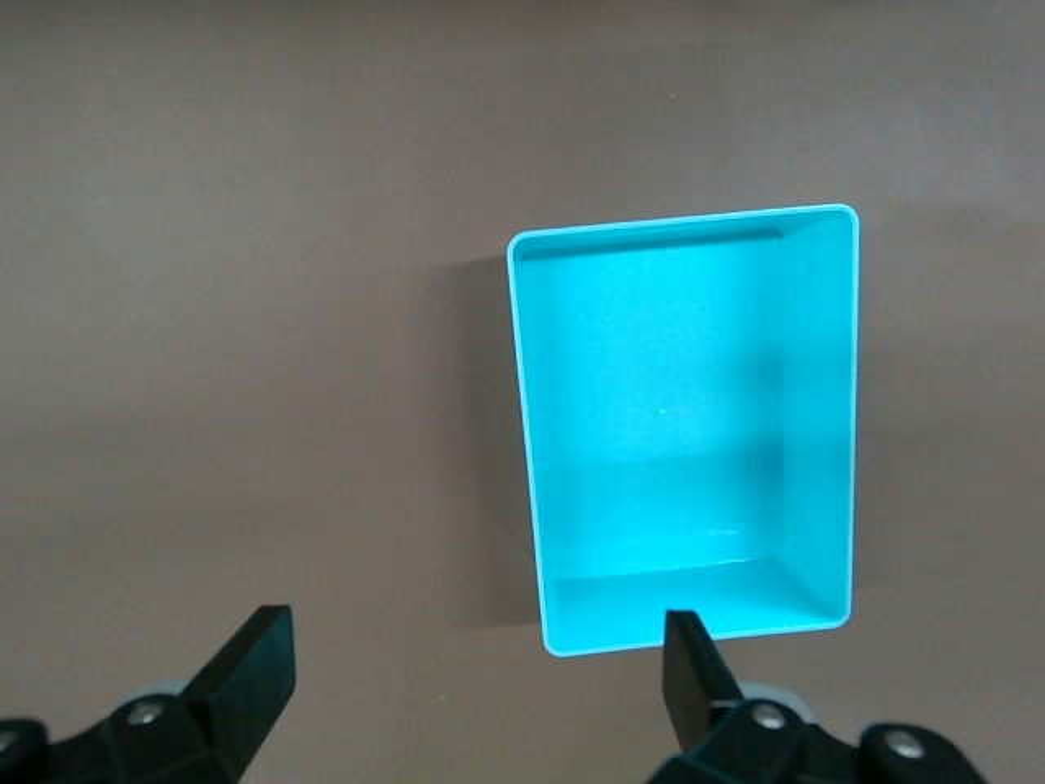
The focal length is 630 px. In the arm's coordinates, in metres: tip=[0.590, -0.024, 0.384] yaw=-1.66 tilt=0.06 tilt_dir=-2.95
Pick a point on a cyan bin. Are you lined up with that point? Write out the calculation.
Cyan bin: pixel (528, 425)
Spot straight below the gripper: (501, 385)
Error right in the picture ≈ 0.021 m
Error up in the picture ≈ -0.017 m
Picture right, in the arm's axes = (cos(yaw), sin(yaw)) = (cos(-1.66), sin(-1.66)) = (-0.089, -0.996)
Picture up, in the arm's axes = (-sin(yaw), cos(yaw)) = (0.996, -0.089)
Move = error right × picture right + error up × picture up = 0.021 × (-0.089, -0.996) + (-0.017) × (0.996, -0.089) = (-0.019, -0.019) m
Goal = tip + move = (0.590, -0.024) + (-0.019, -0.019) = (0.571, -0.043) m
Length of the move = √((-0.019)² + (-0.019)²) = 0.027 m
Lined up (within 0.02 m)? 0.027 ≥ 0.02, so no
